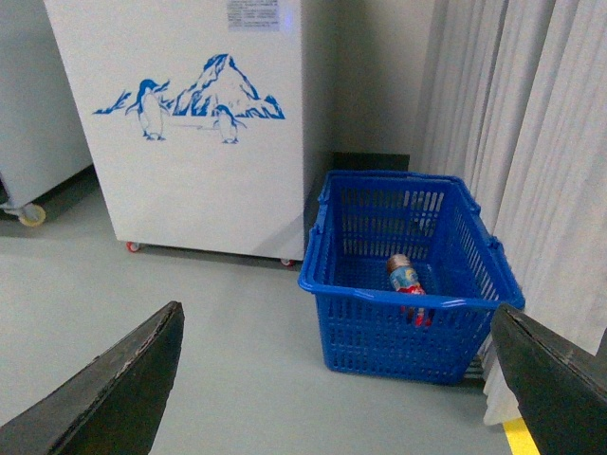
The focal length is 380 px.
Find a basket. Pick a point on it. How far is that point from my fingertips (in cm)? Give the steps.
Where the fingertips would meet: at (333, 316), depth ≈ 10.0 cm
Basket: at (380, 334), depth ≈ 63.6 cm
Ahead = object depth - fingertip depth = 63.6 - 10.0 = 53.6 cm
Right of the fingertips ≈ 12.2 cm
Down from the fingertips ≈ 15.0 cm
Total distance = √(ahead² + right² + down²) = √(53.6² + 12.2² + 15.0²) = 57.0 cm
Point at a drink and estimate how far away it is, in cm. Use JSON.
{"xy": [405, 278], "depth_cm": 83.7}
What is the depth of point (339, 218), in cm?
92.9
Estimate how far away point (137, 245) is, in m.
0.99
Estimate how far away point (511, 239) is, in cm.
58.9
